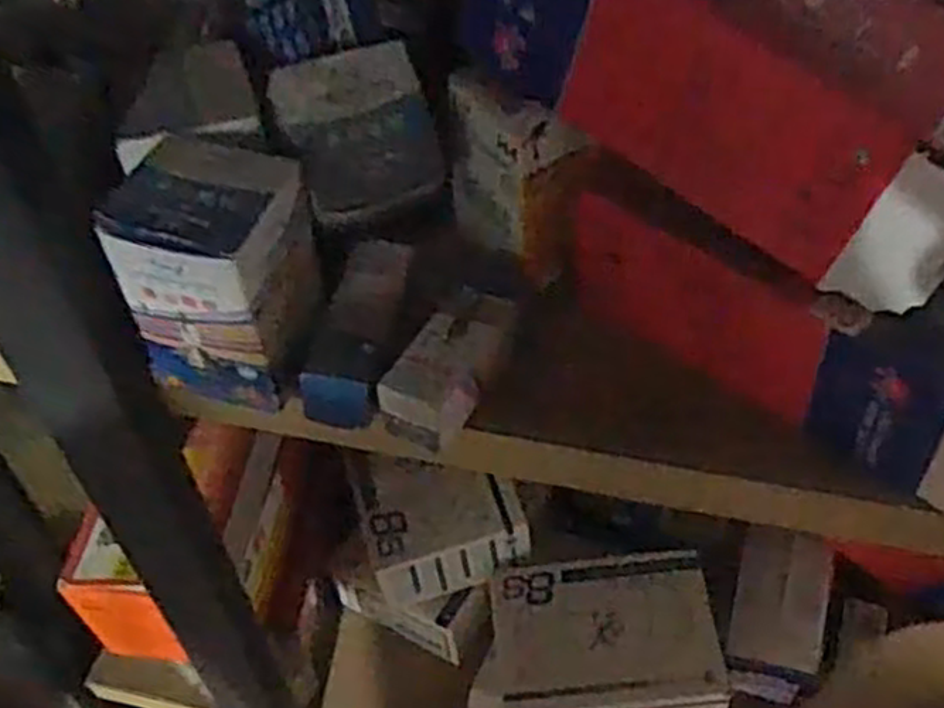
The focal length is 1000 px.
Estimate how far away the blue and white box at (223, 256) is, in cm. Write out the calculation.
Edge pixels: (208, 141), (209, 397)
True size ≈ 8.2 cm
Apparent size = √((209 - 208)² + (397 - 141)²) = 256 px
Depth = focal length · true size / apparent size = 1000 · 8.2 / 256 = 32.0 cm
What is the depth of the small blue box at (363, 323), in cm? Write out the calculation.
Edge pixels: (384, 239), (325, 424)
True size ≈ 6.7 cm
Apparent size = √((384 - 325)² + (424 - 239)²) = 194 px
Depth = focal length · true size / apparent size = 1000 · 6.7 / 194 = 34.5 cm
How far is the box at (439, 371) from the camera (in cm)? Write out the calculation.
Edge pixels: (494, 295), (400, 435)
True size ≈ 5.7 cm
Apparent size = √((494 - 400)² + (435 - 295)²) = 169 px
Depth = focal length · true size / apparent size = 1000 · 5.7 / 169 = 33.7 cm
